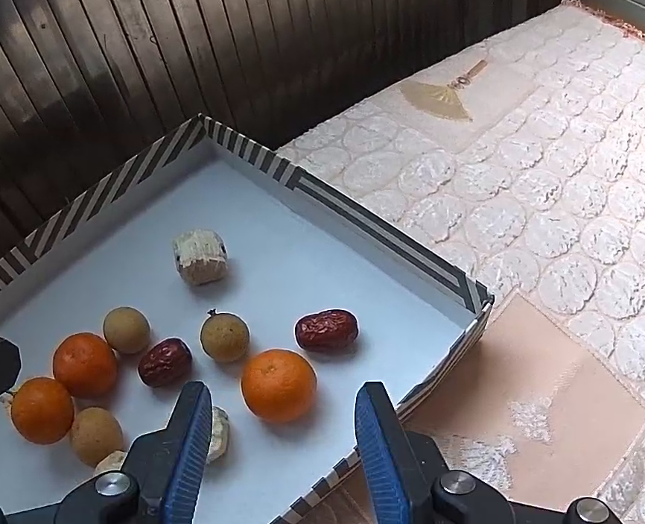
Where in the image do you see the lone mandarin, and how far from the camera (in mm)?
(279,384), 182 mm

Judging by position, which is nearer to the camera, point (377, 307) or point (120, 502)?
point (120, 502)

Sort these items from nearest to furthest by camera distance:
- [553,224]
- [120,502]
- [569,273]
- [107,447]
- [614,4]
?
[120,502], [107,447], [569,273], [553,224], [614,4]

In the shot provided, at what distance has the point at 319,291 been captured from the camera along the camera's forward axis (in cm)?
23.8

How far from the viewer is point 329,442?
7.43 inches

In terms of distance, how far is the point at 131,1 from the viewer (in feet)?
0.930

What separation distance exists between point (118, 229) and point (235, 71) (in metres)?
0.192

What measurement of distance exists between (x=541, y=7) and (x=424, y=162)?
52.3cm

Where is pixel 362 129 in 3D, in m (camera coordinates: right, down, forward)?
(0.030, -0.095, 0.319)

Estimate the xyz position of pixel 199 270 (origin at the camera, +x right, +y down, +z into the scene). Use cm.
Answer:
(-6.4, 0.5, 23.5)

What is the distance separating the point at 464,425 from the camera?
18.8cm

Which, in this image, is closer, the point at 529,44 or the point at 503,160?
the point at 503,160

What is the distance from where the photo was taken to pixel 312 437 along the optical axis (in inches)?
7.52

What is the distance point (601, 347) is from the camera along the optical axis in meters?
0.199

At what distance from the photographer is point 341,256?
0.250 m

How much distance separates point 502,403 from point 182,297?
0.174m

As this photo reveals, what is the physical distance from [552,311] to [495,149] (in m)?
0.128

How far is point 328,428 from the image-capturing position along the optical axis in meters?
0.193
